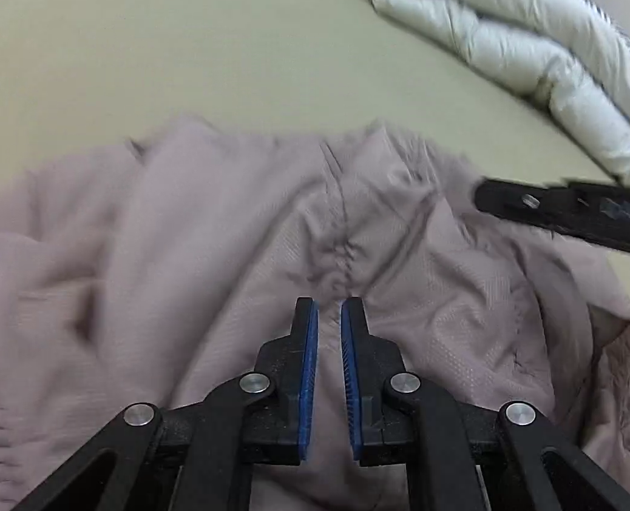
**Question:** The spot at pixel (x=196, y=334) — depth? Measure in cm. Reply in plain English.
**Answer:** Relative to the camera, the spot at pixel (x=196, y=334) sits at a depth of 19.1 cm.

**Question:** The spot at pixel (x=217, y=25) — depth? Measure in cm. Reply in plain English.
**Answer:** Relative to the camera, the spot at pixel (x=217, y=25) sits at a depth of 46.2 cm.

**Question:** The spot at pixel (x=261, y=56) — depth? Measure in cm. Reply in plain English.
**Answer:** Relative to the camera, the spot at pixel (x=261, y=56) sits at a depth of 43.7 cm.

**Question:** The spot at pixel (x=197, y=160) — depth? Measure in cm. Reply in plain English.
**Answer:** Relative to the camera, the spot at pixel (x=197, y=160) sits at a depth of 25.6 cm.

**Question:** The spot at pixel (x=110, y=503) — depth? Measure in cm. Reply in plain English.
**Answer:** Relative to the camera, the spot at pixel (x=110, y=503) sits at a depth of 4.7 cm.

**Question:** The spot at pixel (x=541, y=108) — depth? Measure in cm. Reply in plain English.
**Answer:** Relative to the camera, the spot at pixel (x=541, y=108) sits at a depth of 66.5 cm.

